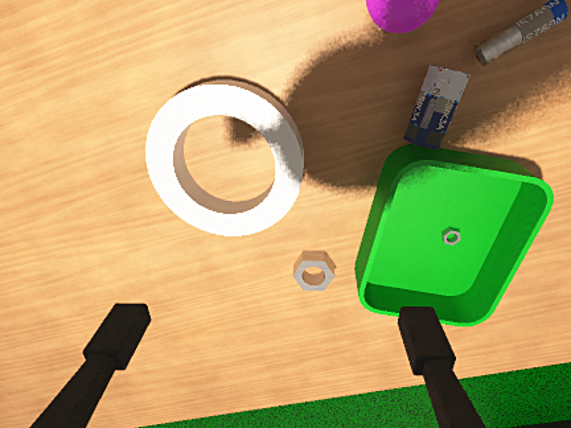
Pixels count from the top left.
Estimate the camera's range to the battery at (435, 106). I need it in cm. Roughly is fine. ~23cm.
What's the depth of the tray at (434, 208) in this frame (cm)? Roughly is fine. ~28cm.
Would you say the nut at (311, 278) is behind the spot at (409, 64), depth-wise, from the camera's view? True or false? True.
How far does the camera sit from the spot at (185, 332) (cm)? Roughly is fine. ~37cm.
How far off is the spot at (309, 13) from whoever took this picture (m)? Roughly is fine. ~0.23m.
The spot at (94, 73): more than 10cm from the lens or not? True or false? True.
